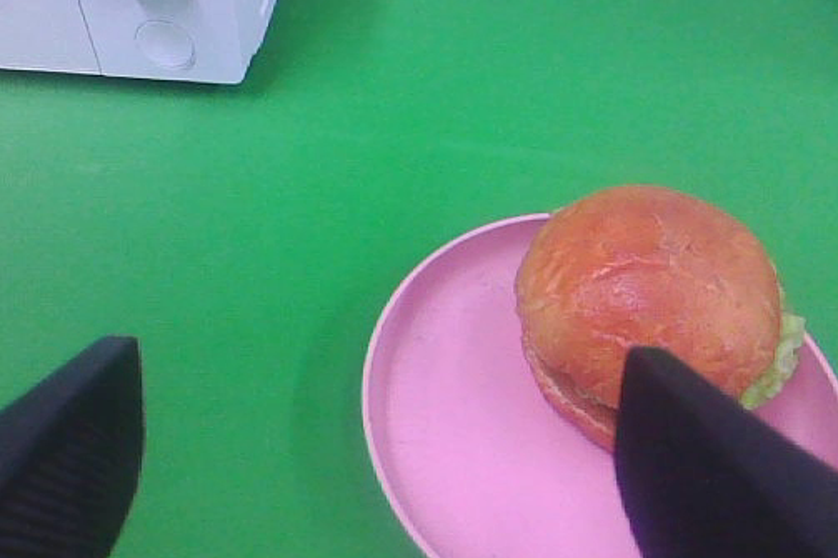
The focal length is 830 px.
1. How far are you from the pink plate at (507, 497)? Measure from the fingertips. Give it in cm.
26.9cm, roughly.
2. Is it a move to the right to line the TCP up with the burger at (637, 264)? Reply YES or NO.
YES.
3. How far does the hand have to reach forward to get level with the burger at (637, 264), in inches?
7.4in in the pointing direction.
